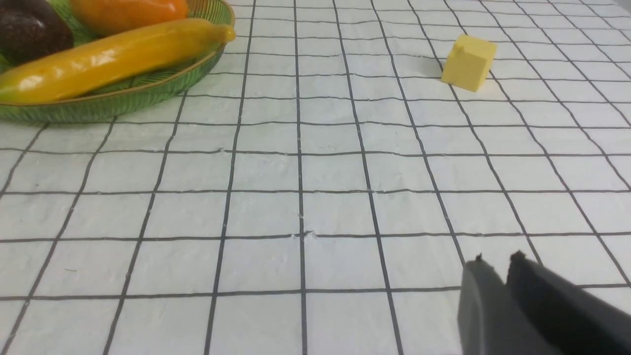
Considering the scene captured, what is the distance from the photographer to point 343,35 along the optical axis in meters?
0.49

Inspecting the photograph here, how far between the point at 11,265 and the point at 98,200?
62 mm

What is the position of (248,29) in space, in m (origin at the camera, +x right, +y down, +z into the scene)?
(-0.084, -0.172, 0.494)

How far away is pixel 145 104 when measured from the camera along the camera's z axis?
0.36 meters

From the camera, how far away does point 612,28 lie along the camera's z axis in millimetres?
537

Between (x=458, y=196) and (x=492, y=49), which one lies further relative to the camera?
(x=492, y=49)

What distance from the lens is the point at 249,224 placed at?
11.26 inches

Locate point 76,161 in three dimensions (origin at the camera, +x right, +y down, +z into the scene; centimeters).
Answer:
(-17.7, -1.7, 32.1)

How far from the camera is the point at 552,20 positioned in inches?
21.56

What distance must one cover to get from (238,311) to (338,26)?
14.60 inches

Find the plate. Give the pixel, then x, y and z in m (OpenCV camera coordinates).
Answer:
(114, 106), at (-0.160, -0.060, 0.341)

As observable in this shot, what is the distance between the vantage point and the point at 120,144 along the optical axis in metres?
0.34

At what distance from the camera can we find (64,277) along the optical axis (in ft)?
0.83

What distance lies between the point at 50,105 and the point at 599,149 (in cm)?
41.8

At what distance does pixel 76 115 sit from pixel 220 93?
114 mm

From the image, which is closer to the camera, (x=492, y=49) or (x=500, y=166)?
(x=500, y=166)

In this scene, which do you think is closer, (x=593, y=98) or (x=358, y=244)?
(x=358, y=244)

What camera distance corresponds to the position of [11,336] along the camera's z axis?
22.4 cm
